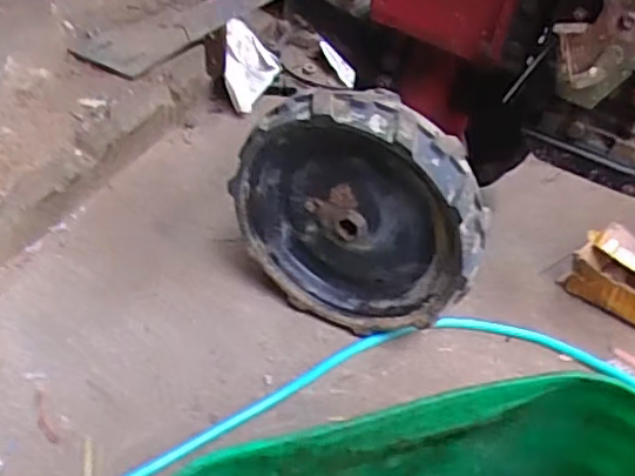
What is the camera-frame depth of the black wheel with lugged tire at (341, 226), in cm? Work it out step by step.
Opposite edges: (235, 211), (489, 211)
Actual span across the line of sight ≈ 29.0 cm
Span in pixels = 489 − 235 = 254 px
Focal length ≈ 690 px
Depth = focal length × actual span / span in pixels = 690 × 29.0 / 254 = 78.8 cm
